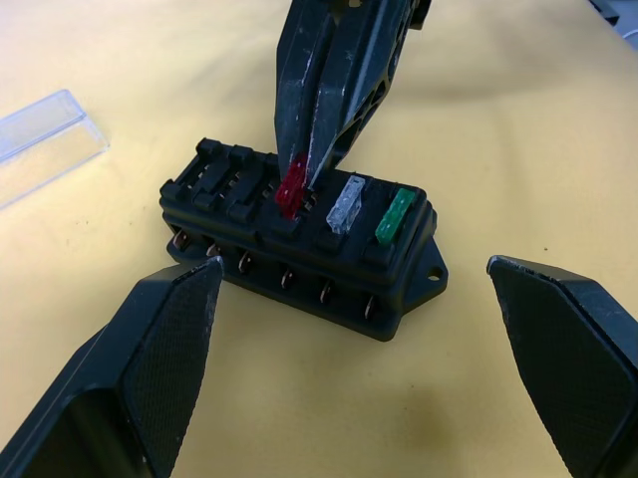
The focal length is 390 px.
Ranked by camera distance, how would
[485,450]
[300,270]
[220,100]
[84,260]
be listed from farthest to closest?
[220,100]
[84,260]
[300,270]
[485,450]

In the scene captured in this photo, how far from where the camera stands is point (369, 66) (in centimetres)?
10.8

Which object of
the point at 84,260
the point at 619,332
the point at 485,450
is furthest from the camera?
the point at 84,260

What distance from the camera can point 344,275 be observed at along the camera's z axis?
12.4 cm

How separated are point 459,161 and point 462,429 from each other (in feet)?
0.363

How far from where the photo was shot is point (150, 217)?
0.182m

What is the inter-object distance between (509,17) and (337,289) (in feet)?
0.701

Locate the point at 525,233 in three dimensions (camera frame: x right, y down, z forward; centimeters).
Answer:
(7.9, -0.1, 14.7)

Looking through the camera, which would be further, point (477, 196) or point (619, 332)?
point (477, 196)

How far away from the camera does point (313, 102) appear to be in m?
0.117

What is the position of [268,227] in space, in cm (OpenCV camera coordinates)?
(-1.6, -0.3, 13.0)

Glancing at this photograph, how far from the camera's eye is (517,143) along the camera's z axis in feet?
0.577

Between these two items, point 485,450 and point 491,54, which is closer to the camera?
point 485,450

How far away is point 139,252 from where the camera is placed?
0.563 ft

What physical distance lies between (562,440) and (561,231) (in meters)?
0.096

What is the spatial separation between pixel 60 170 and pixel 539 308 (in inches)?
8.94

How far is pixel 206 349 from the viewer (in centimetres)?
9.1

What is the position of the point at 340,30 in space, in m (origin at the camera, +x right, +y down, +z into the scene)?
(0.006, -0.057, 0.109)

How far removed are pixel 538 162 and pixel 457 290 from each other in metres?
0.074

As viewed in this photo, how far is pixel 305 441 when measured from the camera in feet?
0.380

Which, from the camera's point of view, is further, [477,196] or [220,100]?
[220,100]

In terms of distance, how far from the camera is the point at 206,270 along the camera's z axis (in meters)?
0.091

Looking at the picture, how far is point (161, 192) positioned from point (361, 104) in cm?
8.2
